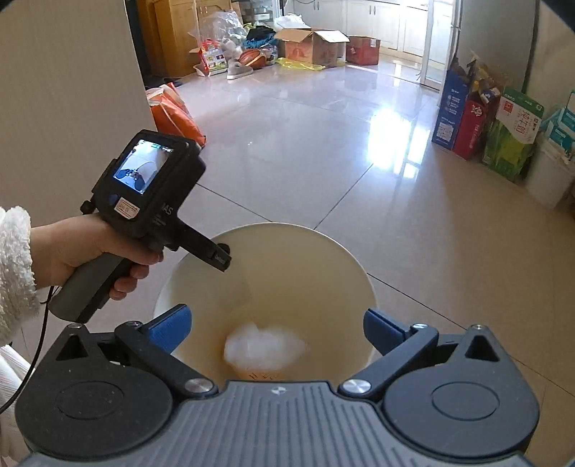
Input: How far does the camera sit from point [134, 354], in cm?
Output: Estimated at 6.9 centimetres.
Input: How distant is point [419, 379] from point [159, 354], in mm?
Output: Estimated: 73 millimetres.
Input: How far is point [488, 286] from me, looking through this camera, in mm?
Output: 530 millimetres.
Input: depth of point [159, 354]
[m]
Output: 0.070 metres from the camera.
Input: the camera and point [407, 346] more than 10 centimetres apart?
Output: no
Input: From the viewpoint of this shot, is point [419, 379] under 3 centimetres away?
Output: no
